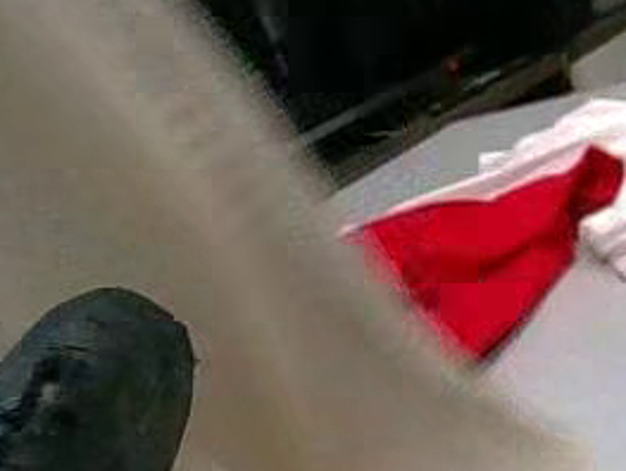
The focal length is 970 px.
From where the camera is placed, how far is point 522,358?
46.4cm

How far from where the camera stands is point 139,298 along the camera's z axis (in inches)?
3.91

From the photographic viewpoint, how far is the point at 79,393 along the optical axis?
77 millimetres

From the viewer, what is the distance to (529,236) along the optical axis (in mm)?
557

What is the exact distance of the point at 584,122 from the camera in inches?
28.16

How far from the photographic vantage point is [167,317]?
0.332ft

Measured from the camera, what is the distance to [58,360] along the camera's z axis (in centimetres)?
7.9

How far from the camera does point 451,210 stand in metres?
0.655
